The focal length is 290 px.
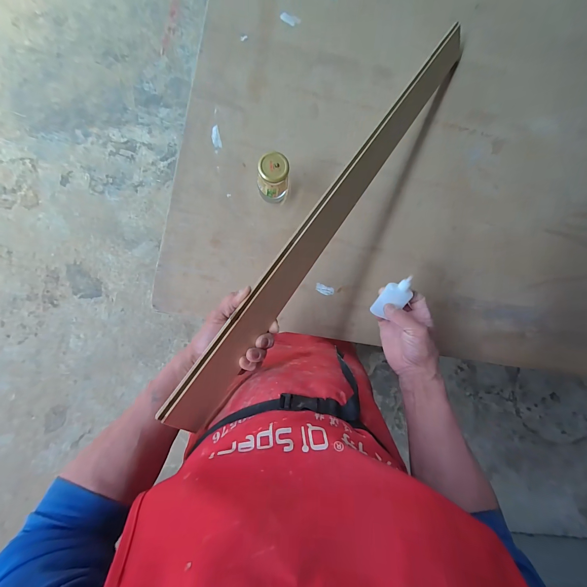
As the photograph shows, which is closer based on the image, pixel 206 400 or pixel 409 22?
pixel 206 400

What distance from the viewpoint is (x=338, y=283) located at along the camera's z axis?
2.204 ft

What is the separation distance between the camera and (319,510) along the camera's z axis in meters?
0.226

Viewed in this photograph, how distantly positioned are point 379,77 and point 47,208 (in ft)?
5.163

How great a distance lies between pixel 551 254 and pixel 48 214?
1976 millimetres

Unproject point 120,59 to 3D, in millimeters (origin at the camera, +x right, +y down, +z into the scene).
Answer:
(-902, -1222, 1490)

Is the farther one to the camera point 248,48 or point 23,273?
point 23,273

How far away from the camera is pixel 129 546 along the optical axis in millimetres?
207

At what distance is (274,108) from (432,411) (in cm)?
70.7

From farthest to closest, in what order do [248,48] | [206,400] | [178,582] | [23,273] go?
[23,273]
[248,48]
[206,400]
[178,582]

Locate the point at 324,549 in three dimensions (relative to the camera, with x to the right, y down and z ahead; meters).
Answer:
(0.022, 0.177, 0.197)

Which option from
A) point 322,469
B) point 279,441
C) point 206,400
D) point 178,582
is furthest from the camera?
point 206,400

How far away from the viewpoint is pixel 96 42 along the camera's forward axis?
1.511 metres

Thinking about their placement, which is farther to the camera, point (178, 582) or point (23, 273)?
point (23, 273)

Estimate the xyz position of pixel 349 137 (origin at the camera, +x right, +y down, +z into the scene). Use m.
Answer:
(0.132, -0.372, 0.681)

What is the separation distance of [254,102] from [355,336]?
0.600 meters

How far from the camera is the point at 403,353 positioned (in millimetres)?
472

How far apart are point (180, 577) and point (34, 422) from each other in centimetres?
162.4

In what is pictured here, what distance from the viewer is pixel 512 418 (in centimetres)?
153.7

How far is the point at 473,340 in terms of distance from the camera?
706 mm

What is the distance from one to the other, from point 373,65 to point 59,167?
1540 mm

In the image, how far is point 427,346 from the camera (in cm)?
44.0

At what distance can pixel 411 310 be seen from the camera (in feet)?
1.659
